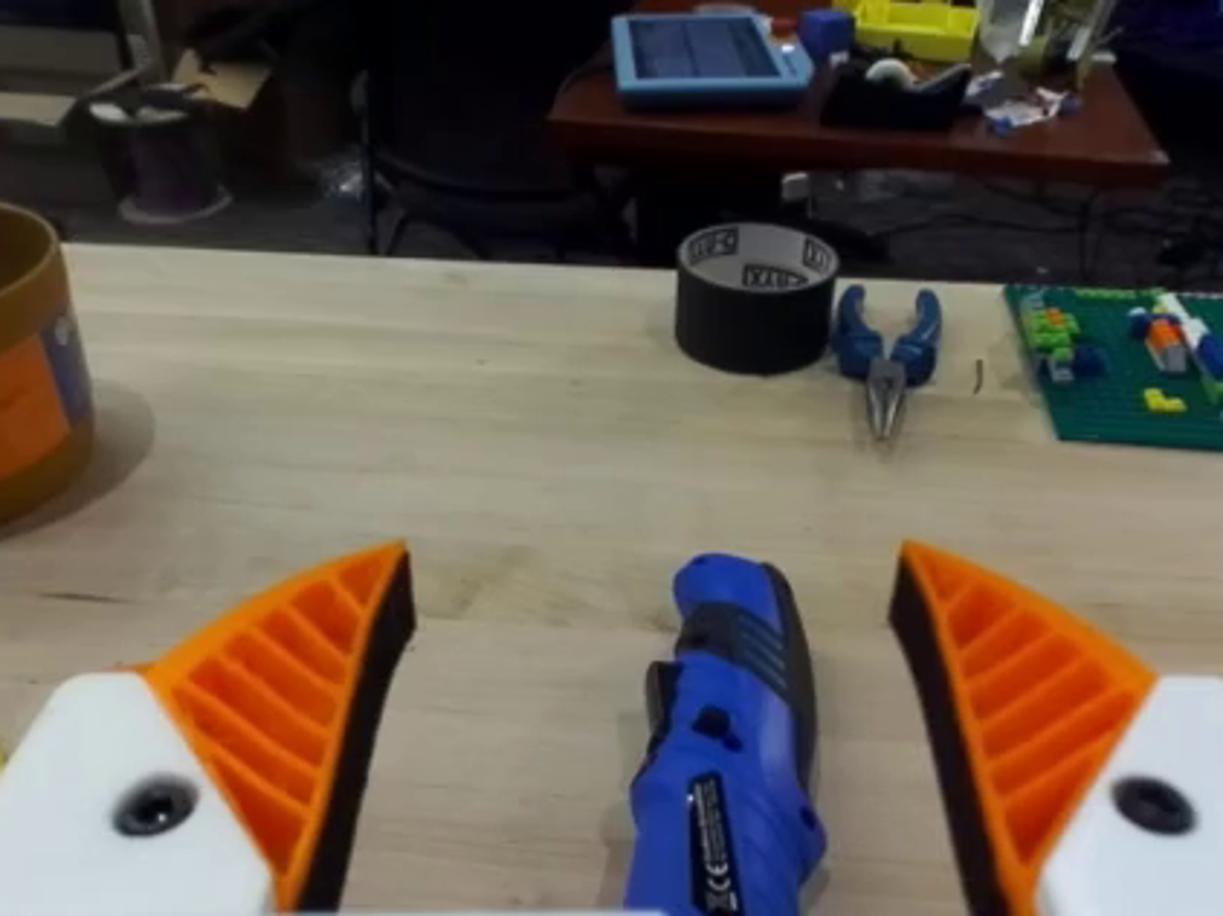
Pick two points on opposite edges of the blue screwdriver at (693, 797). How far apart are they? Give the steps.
True size: about 5.3 cm
Endpoints: (629, 794), (812, 804)
Size in the image = sqrt((812 - 629)^2 + (804 - 794)^2) = 183 px
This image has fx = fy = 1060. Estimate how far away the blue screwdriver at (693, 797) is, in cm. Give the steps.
Depth = focal length * true size / size in the image = 1060 * 5.3 / 183 = 30.7 cm
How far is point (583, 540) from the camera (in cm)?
45.4
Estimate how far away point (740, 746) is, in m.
0.319
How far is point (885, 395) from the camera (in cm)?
52.9
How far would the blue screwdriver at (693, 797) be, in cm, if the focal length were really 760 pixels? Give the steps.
Depth = focal length * true size / size in the image = 760 * 5.3 / 183 = 22.0 cm
